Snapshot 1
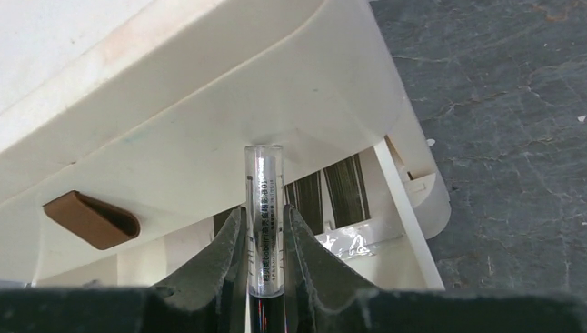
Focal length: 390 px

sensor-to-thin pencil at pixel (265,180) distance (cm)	14
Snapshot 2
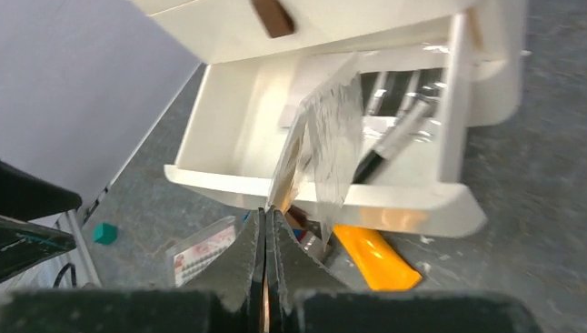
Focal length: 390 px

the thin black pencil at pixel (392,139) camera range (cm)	31
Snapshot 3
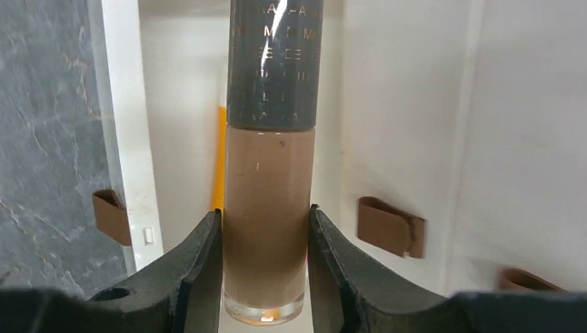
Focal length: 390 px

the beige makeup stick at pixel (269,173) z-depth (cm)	12
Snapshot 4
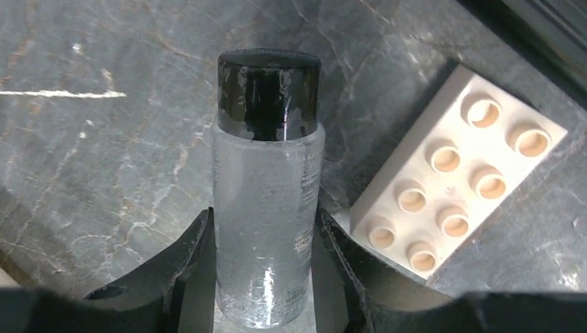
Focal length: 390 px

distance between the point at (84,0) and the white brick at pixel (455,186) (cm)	14
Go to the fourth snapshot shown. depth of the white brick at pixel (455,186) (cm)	12
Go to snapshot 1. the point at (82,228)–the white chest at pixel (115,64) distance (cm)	9
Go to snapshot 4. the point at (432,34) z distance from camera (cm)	13
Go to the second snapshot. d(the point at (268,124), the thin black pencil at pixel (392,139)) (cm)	14
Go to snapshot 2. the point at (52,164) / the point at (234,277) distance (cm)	75
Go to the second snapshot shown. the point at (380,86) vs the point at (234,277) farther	point at (380,86)
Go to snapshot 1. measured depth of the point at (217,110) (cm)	13
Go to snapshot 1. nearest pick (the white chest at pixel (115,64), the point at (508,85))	white chest at pixel (115,64)
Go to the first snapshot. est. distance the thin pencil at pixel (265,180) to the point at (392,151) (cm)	8
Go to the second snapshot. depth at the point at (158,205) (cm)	60
